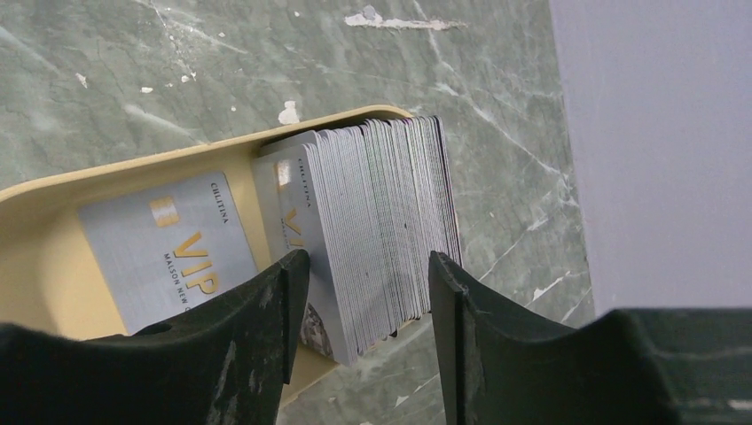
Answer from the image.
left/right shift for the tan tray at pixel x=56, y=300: left 0.111 m
